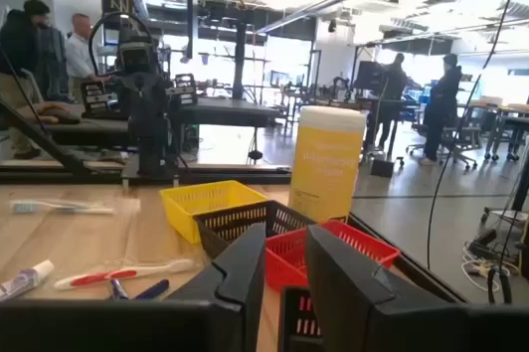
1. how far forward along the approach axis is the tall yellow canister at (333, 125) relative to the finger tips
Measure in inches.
15.3 in forward.
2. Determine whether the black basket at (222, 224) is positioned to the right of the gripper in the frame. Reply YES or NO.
NO
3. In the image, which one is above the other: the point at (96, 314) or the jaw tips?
The jaw tips appear above the point at (96, 314) in the image.
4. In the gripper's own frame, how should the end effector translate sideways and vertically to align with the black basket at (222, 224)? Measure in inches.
You'd move 2.8 in left and 7.0 in down.
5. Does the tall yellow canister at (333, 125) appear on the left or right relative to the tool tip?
right
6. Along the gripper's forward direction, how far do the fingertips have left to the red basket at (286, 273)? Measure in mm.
Approximately 211 mm.
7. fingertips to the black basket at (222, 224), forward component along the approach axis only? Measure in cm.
Close to 34.2 cm.
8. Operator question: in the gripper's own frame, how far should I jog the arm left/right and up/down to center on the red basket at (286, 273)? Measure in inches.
Move the gripper 0.7 in right and 6.7 in down.
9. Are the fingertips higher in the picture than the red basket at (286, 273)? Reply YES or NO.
YES.
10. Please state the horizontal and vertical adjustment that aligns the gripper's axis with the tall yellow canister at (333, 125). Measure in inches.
Move 3.8 in right and 1.4 in down.
